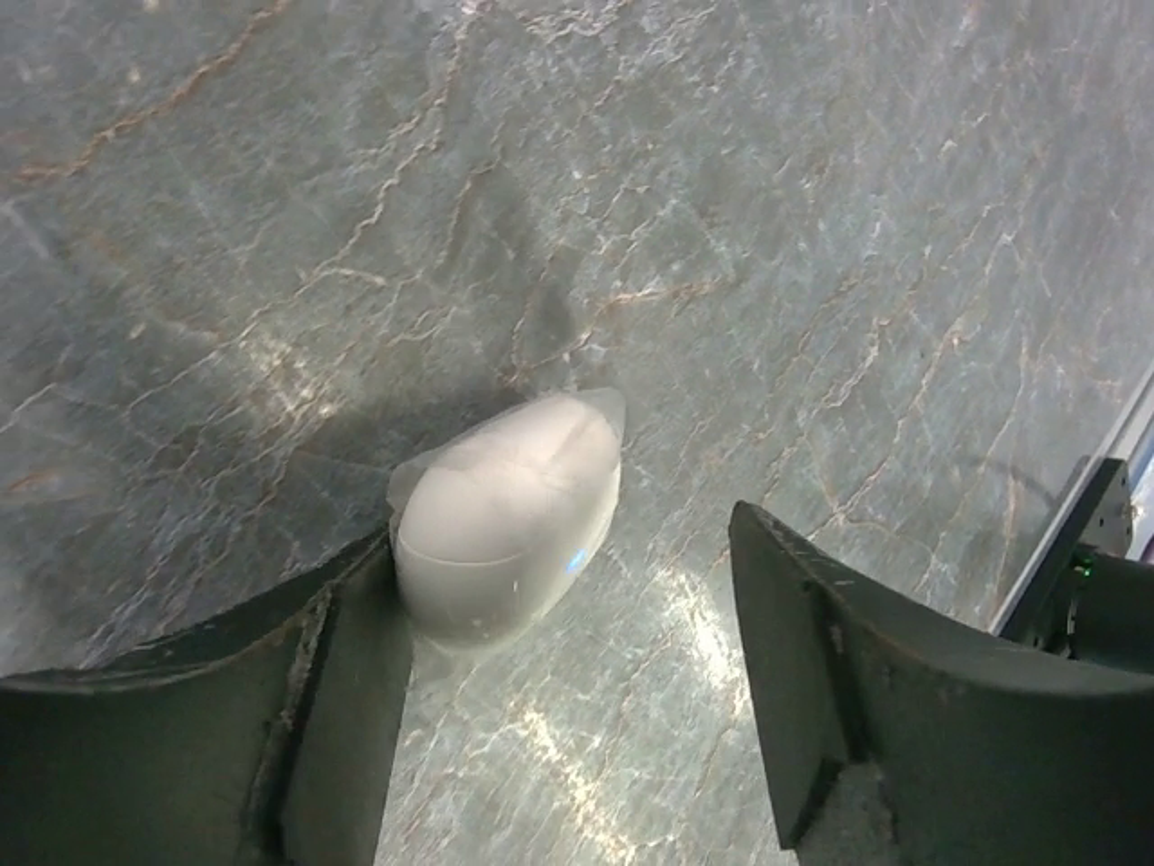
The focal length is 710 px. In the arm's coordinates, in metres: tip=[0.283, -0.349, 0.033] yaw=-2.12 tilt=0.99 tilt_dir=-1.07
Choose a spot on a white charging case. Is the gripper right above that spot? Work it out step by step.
White charging case: pixel (507, 515)
Where the gripper would land: (517, 508)
Gap right in the image ≈ -0.028 m
Gap up in the image ≈ 0.007 m
Image right, in the arm's axes = (cos(yaw), sin(yaw)) = (cos(-2.12), sin(-2.12)) = (-0.522, -0.853)
Image up, in the arm's axes = (-sin(yaw), cos(yaw)) = (0.853, -0.522)
Move = gap right × image right + gap up × image up = -0.028 × (-0.522, -0.853) + 0.007 × (0.853, -0.522) = (0.021, 0.020) m
New position = tip + move = (0.283, -0.349) + (0.021, 0.020) = (0.304, -0.329) m
Distance to move = √(0.021² + 0.020²) = 0.029 m
Lined up (within 0.02 m)? 0.029 ≥ 0.02, so no
